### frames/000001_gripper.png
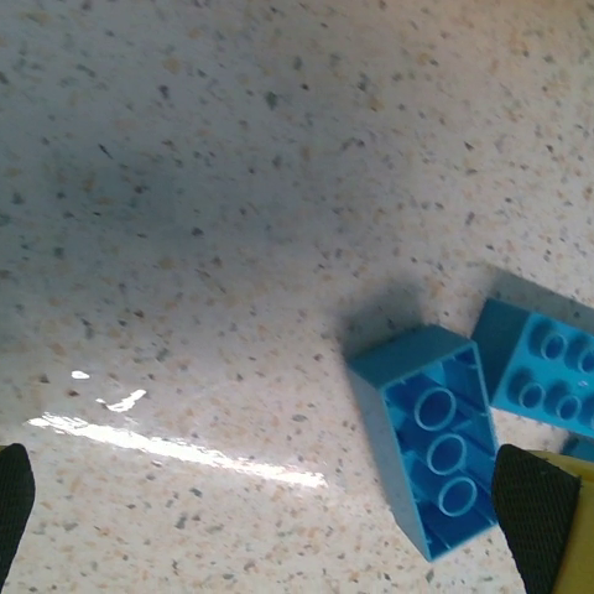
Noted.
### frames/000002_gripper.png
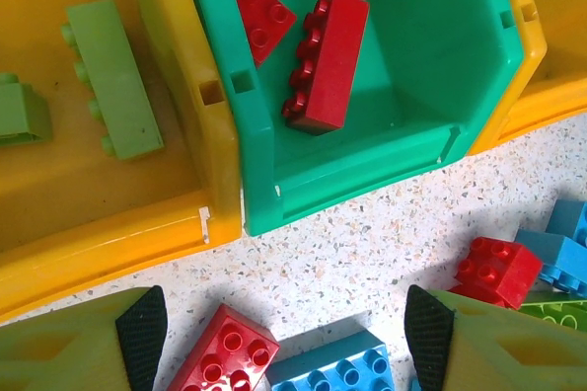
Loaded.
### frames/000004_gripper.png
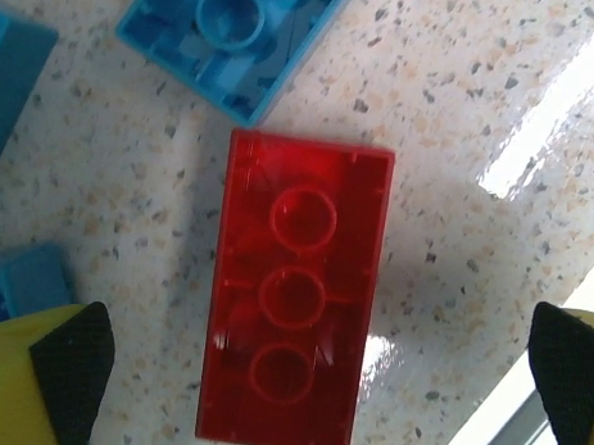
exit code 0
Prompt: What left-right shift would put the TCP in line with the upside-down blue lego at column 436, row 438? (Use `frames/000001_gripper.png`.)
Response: Right 5.0 cm.

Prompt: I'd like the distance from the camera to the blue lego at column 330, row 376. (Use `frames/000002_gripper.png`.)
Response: 19.1 cm.

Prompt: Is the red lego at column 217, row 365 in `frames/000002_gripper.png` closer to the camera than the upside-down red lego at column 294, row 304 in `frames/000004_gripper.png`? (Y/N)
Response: N.

